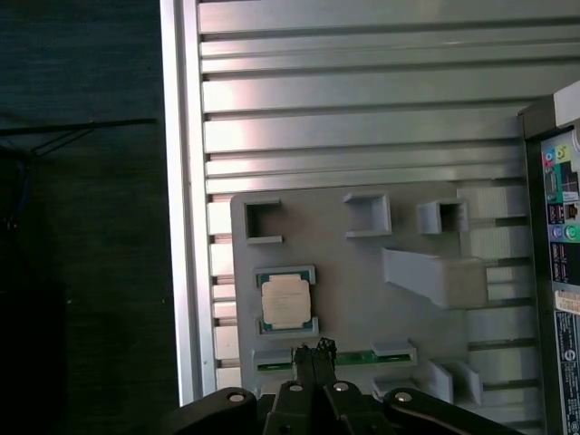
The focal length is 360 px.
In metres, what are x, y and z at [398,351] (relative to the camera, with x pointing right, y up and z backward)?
(0.097, -0.114, -0.317)

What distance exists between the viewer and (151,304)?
117.5 cm

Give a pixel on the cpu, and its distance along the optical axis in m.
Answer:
(288, 301), 0.325 m

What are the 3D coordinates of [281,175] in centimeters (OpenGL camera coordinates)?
(-0.7, 4.6, -35.1)

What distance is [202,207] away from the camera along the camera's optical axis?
348 millimetres

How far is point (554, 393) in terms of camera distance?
1.085 ft

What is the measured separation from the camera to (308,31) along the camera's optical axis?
1.162 ft

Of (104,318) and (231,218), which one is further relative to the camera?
(104,318)

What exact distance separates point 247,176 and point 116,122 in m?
0.981

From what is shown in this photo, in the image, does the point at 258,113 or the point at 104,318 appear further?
the point at 104,318

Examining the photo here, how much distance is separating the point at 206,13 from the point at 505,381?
468 mm

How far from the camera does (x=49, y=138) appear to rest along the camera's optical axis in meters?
1.124

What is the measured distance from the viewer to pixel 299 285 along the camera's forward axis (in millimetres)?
325

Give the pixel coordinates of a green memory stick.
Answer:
[356,357]

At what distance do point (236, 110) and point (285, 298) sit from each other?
187 millimetres

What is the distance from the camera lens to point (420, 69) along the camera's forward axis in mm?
354

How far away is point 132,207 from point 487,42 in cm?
110.5

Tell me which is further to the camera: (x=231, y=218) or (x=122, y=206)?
(x=122, y=206)

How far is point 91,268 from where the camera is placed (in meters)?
1.180
